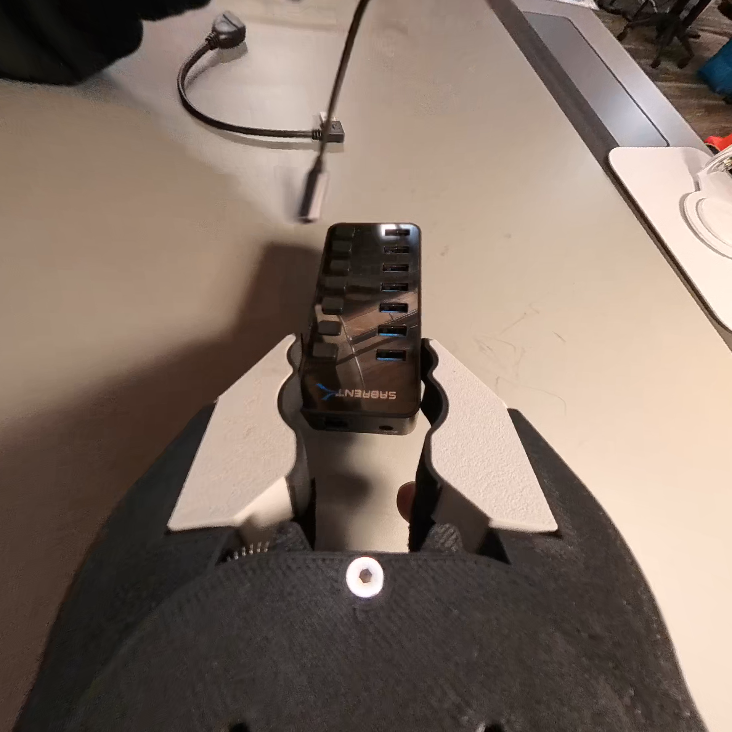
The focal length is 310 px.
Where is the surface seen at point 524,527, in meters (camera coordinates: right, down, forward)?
(0.032, 0.033, 0.063)

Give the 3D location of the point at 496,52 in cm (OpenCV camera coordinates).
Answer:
(15.2, -36.4, 35.7)

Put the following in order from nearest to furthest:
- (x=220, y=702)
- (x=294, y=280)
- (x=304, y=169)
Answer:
(x=220, y=702) < (x=294, y=280) < (x=304, y=169)

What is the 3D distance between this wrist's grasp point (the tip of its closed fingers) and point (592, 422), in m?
0.167

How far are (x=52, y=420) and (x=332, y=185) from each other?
224 mm

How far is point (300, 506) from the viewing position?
7.9 centimetres

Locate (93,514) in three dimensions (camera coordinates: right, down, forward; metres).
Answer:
(-0.121, 0.066, 0.136)

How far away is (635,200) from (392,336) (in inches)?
13.18

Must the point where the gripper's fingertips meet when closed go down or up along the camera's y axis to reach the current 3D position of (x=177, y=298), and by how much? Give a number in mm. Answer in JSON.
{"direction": "up", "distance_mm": 26}

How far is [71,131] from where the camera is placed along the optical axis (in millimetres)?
206

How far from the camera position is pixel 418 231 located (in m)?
0.160

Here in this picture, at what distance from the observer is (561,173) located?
29.7 cm

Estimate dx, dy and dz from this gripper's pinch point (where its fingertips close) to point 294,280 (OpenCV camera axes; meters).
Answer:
(-0.045, -0.042, 0.045)

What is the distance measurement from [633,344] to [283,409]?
272 mm

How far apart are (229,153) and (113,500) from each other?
234 millimetres

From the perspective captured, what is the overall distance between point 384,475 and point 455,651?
4.90 inches

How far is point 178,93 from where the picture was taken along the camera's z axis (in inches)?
9.34

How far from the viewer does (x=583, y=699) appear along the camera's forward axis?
4.0 cm

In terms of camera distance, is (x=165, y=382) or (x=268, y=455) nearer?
(x=268, y=455)

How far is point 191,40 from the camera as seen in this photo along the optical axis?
0.858 feet

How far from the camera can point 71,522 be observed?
0.134 metres

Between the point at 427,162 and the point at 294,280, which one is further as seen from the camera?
the point at 427,162

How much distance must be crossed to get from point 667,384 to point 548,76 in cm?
37.7

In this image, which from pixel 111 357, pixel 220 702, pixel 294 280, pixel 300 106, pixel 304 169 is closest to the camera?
pixel 220 702

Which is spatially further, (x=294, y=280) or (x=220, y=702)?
(x=294, y=280)

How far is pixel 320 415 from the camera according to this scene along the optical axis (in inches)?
4.77

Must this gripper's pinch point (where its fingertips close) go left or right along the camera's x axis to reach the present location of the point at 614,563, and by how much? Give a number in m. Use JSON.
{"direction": "right", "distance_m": 0.048}
